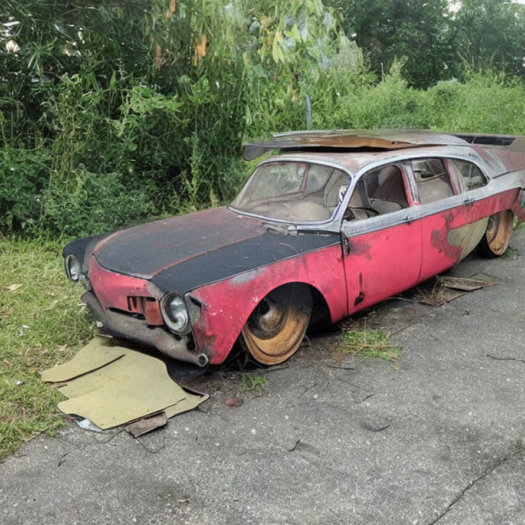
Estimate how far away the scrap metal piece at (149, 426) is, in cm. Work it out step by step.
Edge pixels: (128, 433), (167, 416)
True span ~ 24.3 cm
Span in the image = sqrt((167 - 128)**2 + (433 - 416)**2) = 43 px
Focal length ~ 600 px
Depth = focal length * true span / span in the image = 600 * 24.3 / 43 = 339.1 cm
